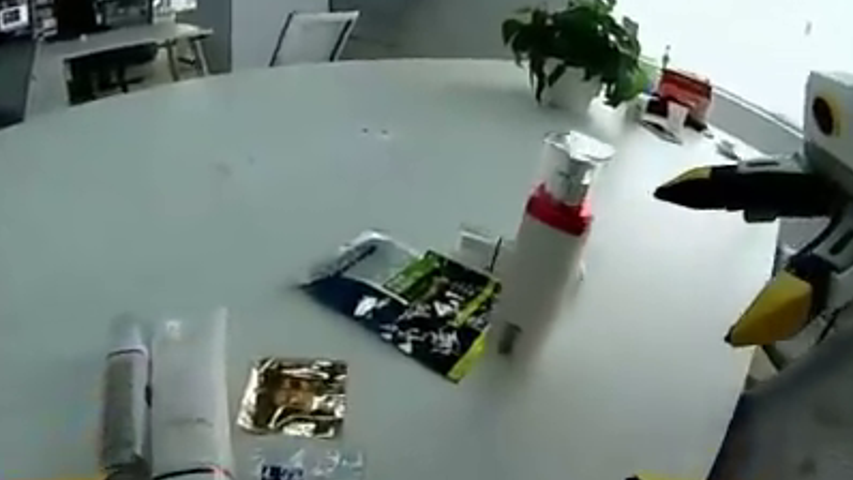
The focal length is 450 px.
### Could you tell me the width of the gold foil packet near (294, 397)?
6.3 centimeters.

